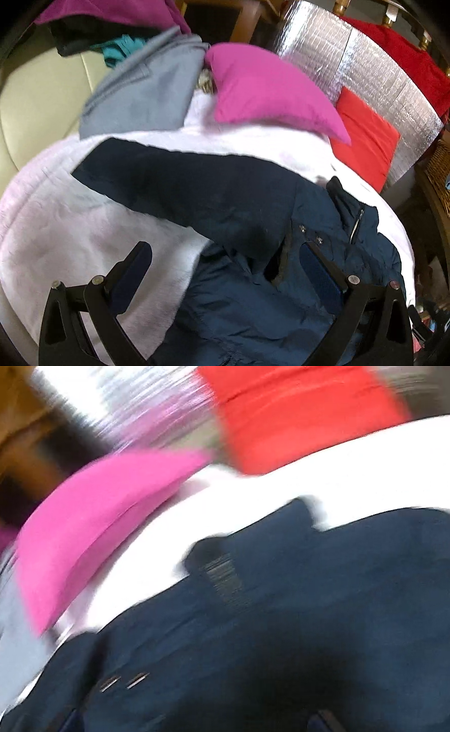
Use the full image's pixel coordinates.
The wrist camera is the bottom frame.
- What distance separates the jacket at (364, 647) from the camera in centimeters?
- approximately 20.4 cm
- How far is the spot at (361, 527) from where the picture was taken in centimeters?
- approximately 27.7 cm
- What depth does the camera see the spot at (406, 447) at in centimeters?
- approximately 42.2 cm
